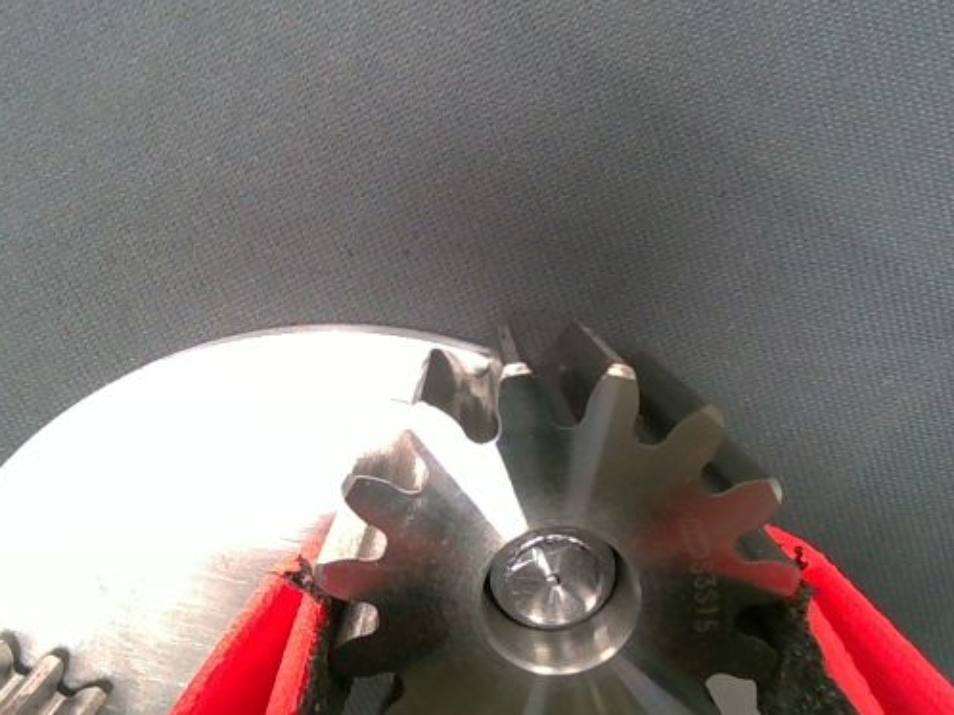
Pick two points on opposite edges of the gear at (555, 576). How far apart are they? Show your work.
True size ≈ 4.2 cm
Edge pixels: (374, 455), (707, 677)
Size in pixels = √((707 - 374)² + (677 - 455)²) = 400 px
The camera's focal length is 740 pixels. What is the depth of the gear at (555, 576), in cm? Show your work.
Distance from the camera = focal length × true size / size in pixels = 740 × 4.2 / 400 = 7.8 cm
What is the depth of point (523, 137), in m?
0.101
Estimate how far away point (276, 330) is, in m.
0.103
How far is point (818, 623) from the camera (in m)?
0.073
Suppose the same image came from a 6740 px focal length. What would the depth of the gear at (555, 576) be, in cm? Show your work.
Distance from the camera = focal length × true size / size in pixels = 6740 × 4.2 / 400 = 70.8 cm
